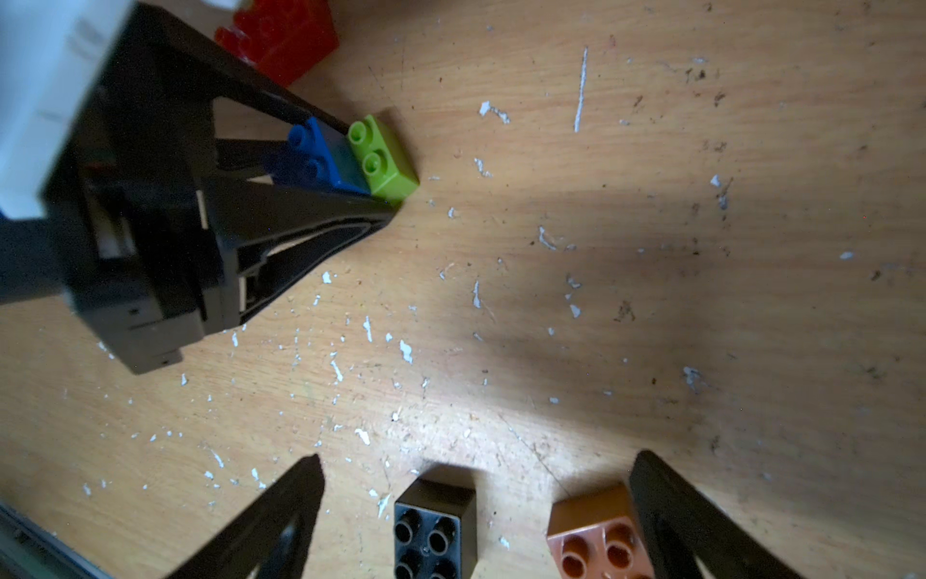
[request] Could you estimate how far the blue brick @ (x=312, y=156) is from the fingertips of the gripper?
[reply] 13.2 centimetres
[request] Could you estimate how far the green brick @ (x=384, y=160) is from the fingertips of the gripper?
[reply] 12.0 centimetres
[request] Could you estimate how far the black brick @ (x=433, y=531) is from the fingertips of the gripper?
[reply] 5.5 centimetres
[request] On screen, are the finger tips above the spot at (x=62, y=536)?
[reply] yes
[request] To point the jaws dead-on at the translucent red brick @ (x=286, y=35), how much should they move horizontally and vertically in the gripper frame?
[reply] left 9.5 centimetres, then up 12.1 centimetres
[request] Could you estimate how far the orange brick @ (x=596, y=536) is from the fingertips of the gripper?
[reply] 5.6 centimetres
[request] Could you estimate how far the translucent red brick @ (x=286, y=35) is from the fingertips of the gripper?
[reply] 20.8 centimetres
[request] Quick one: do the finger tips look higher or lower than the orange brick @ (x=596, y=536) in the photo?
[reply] higher
